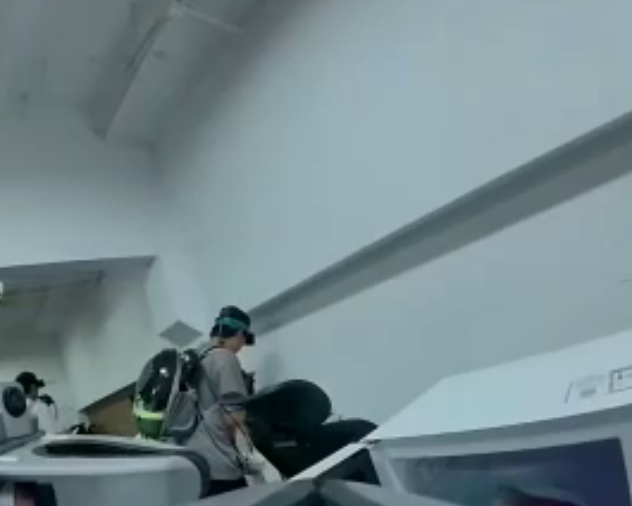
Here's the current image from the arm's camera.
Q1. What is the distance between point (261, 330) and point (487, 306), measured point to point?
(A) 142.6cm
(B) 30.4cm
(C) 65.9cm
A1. (A)

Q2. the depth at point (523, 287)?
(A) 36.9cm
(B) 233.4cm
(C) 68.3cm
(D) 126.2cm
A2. (D)

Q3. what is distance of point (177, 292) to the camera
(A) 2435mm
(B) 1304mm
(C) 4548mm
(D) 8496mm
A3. (A)

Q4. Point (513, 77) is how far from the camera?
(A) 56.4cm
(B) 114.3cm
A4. (B)

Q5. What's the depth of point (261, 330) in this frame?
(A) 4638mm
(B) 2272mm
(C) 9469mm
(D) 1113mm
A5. (B)

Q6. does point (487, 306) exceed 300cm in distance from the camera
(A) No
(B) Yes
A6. (A)

